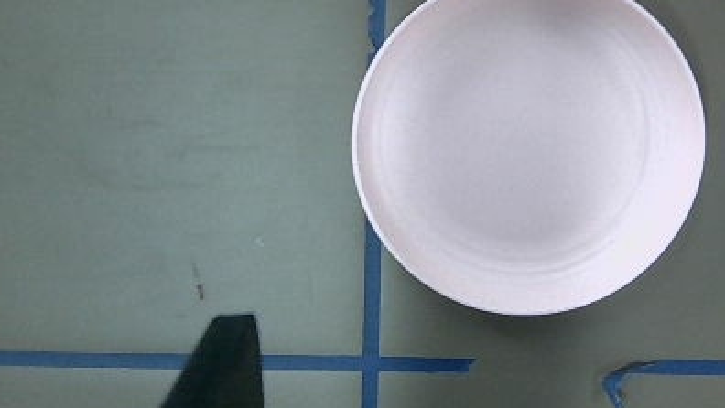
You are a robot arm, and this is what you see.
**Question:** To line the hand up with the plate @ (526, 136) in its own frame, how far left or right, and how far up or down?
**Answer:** right 0.023 m and down 0.036 m

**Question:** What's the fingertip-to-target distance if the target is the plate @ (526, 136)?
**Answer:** approximately 0.341 m

